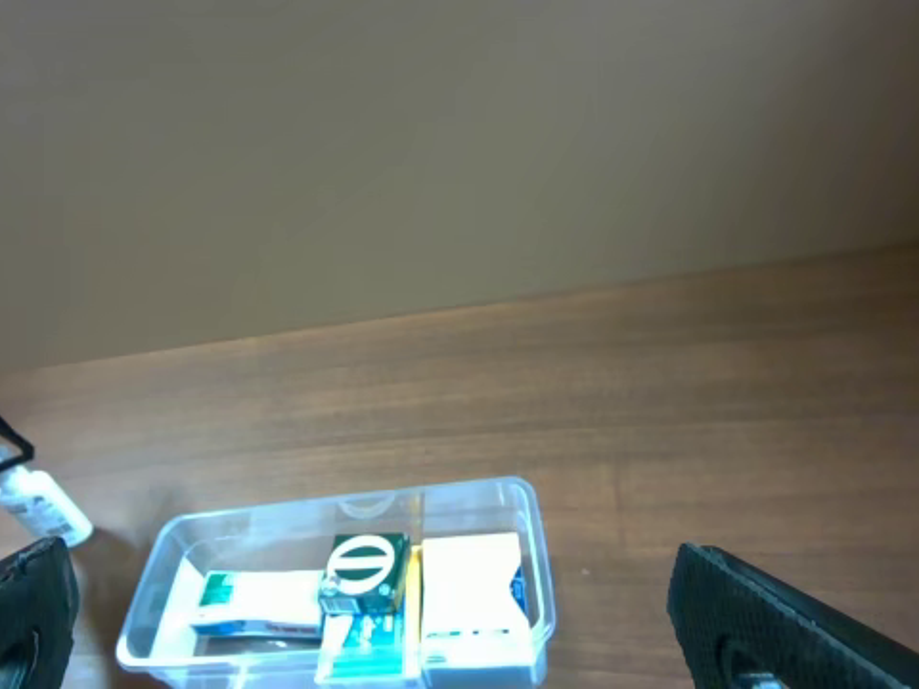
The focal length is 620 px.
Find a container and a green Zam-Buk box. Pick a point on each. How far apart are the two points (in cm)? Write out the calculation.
Container: at (268, 536), depth ~ 54.0 cm
Green Zam-Buk box: at (366, 565), depth ~ 49.5 cm
Offset across the image ~ 8.7 cm
Depth offset = 54.0 - 49.5 = 4.5 cm
Straight-line distance = sqrt(offset across the image**2 + depth offset**2) = sqrt(8.7**2 + 4.5**2) = 9.8 cm
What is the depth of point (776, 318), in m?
0.682
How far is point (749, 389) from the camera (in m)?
0.616
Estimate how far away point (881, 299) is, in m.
0.665
